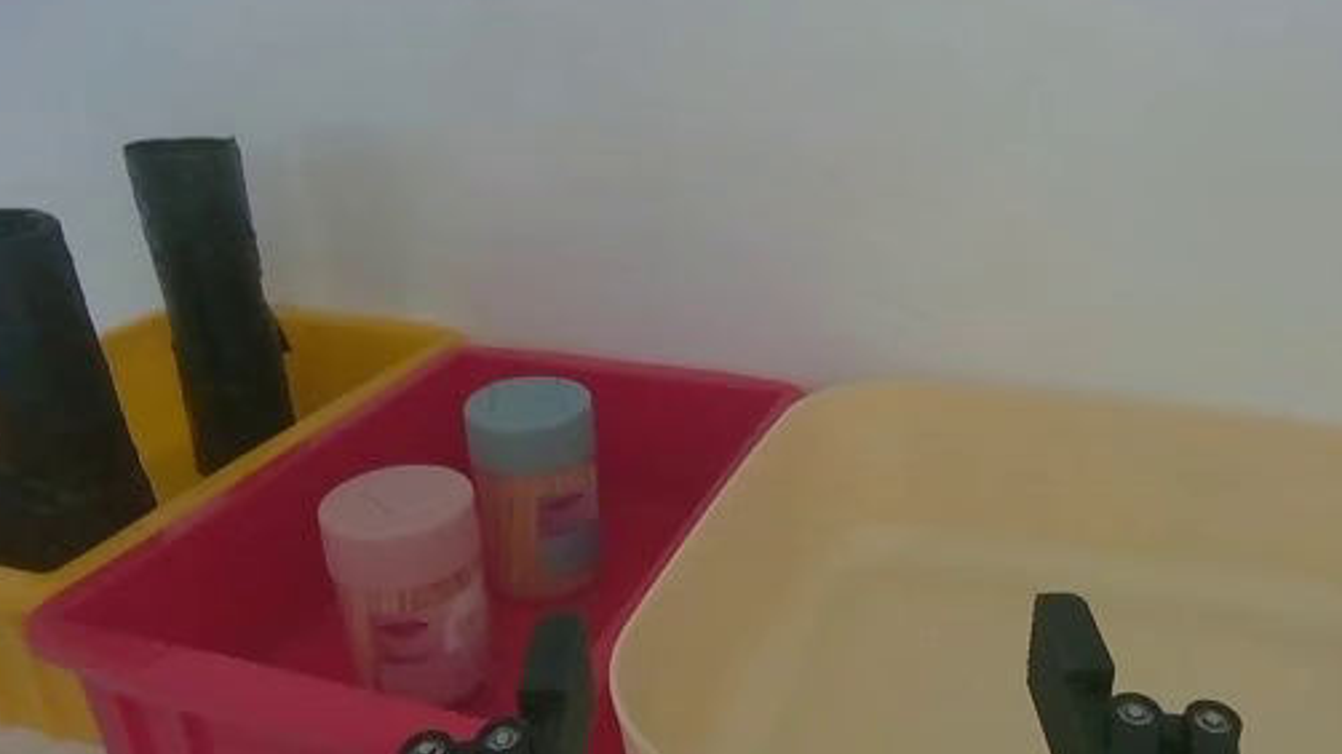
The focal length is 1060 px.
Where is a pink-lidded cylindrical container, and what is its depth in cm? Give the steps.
Location: (399, 525)
Edges: (339, 599), (482, 575)
Span in pixels = √((482 - 339)² + (599 - 575)²) = 145 px
Actual span ≈ 4.4 cm
Depth = focal length × actual span / span in pixels = 1060 × 4.4 / 145 = 32.2 cm
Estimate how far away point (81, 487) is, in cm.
39.2
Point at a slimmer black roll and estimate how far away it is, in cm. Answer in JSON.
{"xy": [191, 185], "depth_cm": 43.6}
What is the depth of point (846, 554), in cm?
44.8
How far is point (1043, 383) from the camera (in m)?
0.44
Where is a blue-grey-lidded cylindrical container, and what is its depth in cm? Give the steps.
Location: (530, 423)
Edges: (524, 377), (549, 597)
Span in pixels = √((549 - 524)² + (597 - 377)²) = 221 px
Actual span ≈ 8.9 cm
Depth = focal length × actual span / span in pixels = 1060 × 8.9 / 221 = 42.7 cm
